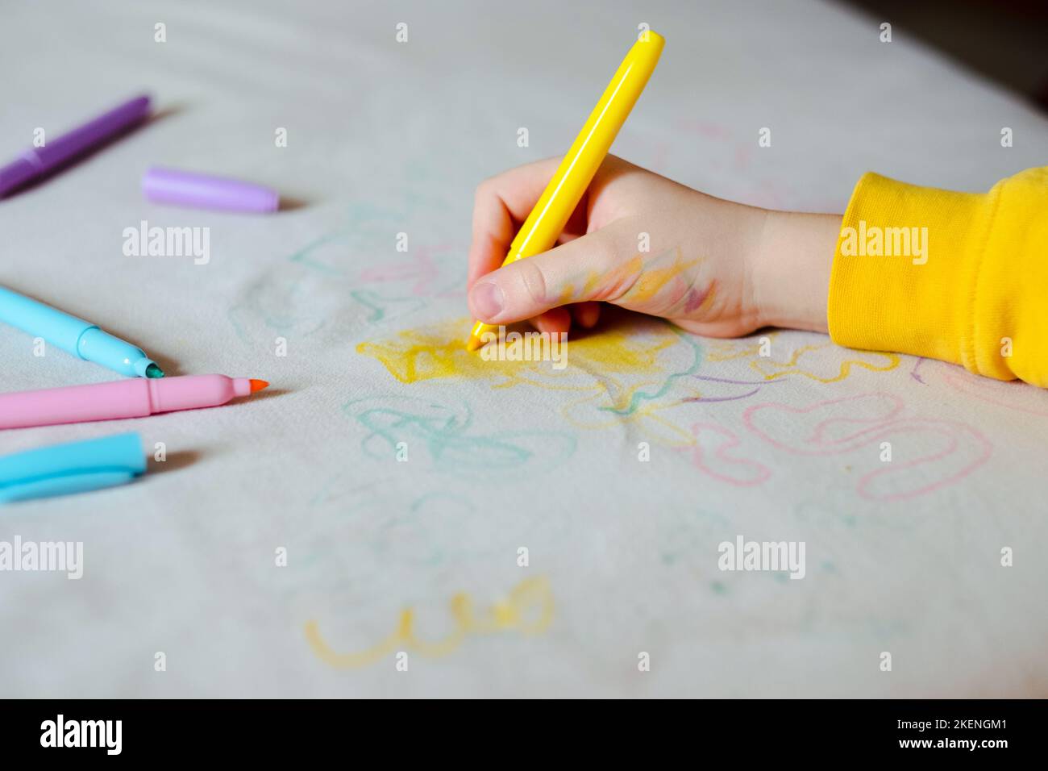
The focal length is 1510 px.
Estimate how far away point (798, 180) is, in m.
0.56
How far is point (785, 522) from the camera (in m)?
0.39
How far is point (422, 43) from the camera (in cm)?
68.0
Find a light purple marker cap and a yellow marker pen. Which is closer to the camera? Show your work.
Light purple marker cap: pixel (206, 191), depth ~ 53.8 cm
Yellow marker pen: pixel (583, 160), depth ~ 45.8 cm
Depths: 45.8 < 53.8
Closer to the camera: yellow marker pen
